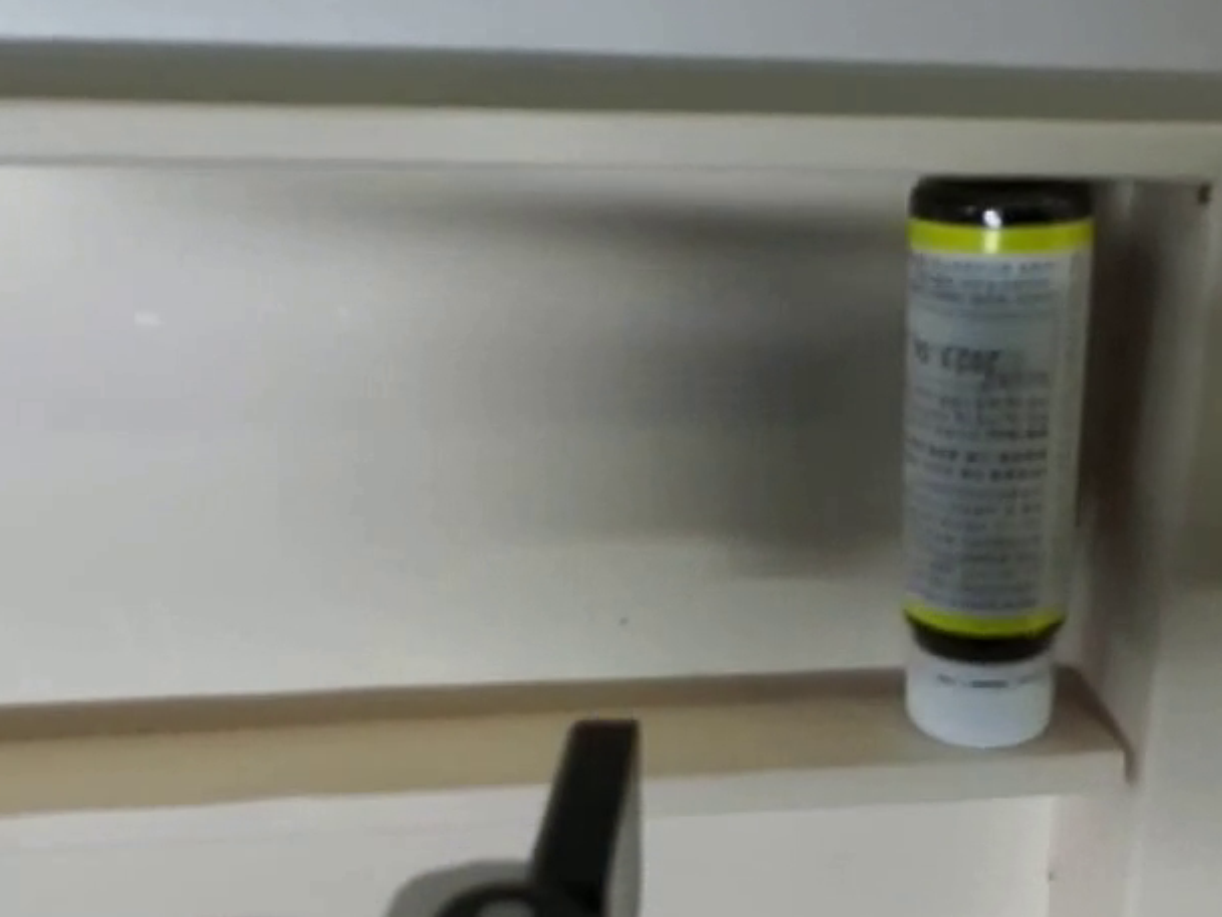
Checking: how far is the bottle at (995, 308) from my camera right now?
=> 7.3 inches
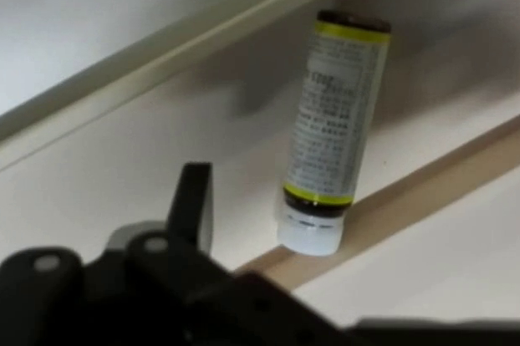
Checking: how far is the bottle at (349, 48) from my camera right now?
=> 7.5 inches
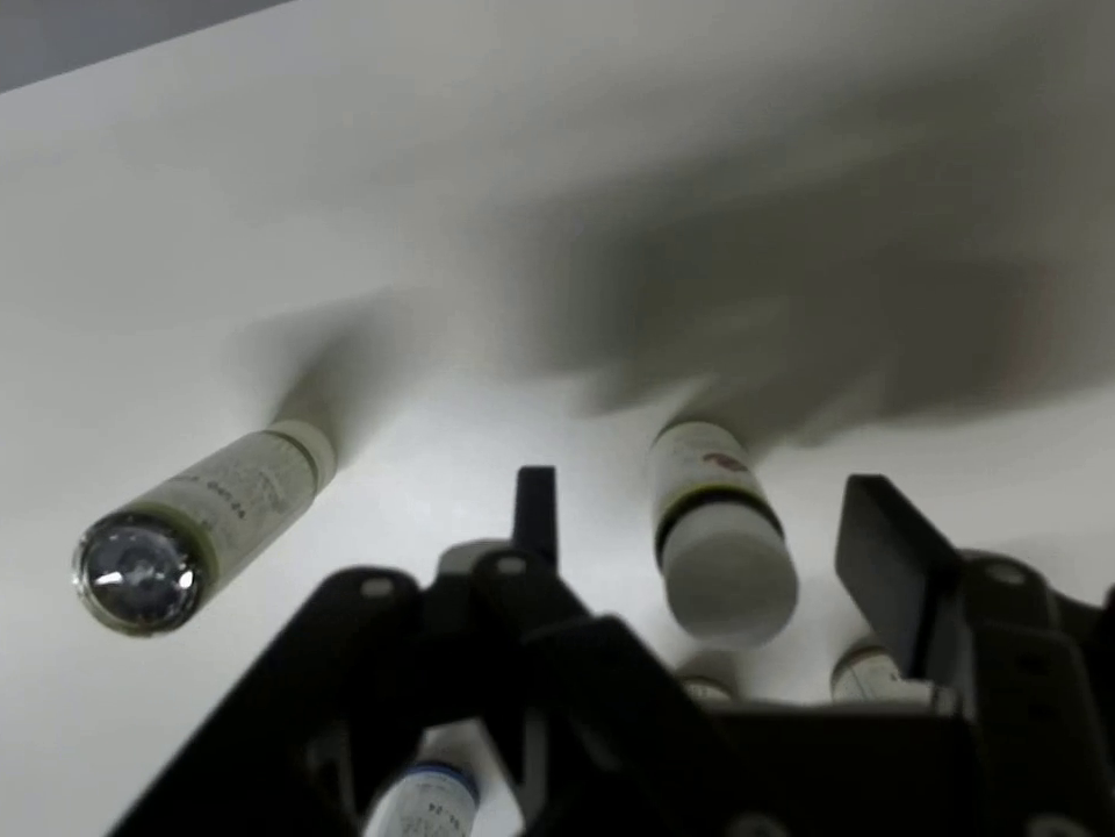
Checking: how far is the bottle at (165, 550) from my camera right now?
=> 5.8 inches
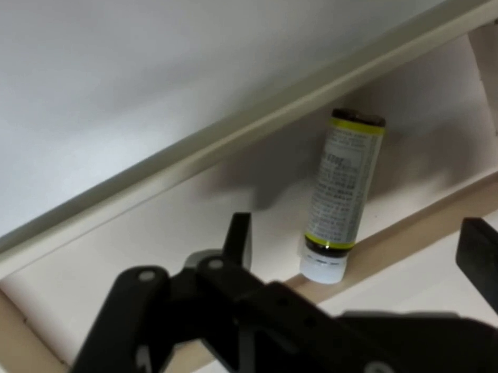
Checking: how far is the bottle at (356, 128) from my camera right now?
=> 6.5 inches
